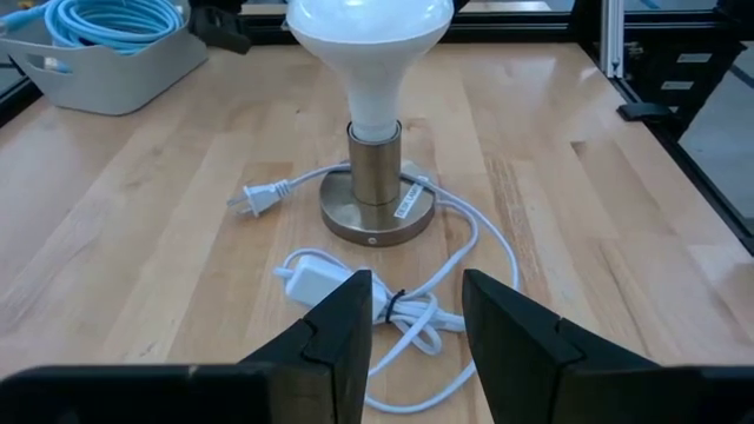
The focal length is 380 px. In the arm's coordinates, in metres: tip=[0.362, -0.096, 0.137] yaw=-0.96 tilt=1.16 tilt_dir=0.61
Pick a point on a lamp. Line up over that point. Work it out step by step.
Lamp: at (374, 107)
Where the gripper would land: below the image
Gap right in the image ≈ -0.014 m
Gap up in the image ≈ 0.158 m
Image right, in the arm's axes = (cos(yaw), sin(yaw)) = (cos(-0.96), sin(-0.96)) = (0.574, -0.819)
Image up, in the arm's axes = (-sin(yaw), cos(yaw)) = (0.819, 0.574)
Move = gap right × image right + gap up × image up = -0.014 × (0.574, -0.819) + 0.158 × (0.819, 0.574) = (0.121, 0.102) m
Target = tip + move = (0.362, -0.096) + (0.121, 0.102) = (0.483, 0.006) m
Distance to move = √(0.121² + 0.102²) = 0.158 m
Lined up already (within 0.02 m)? 0.158 ≥ 0.02, so no
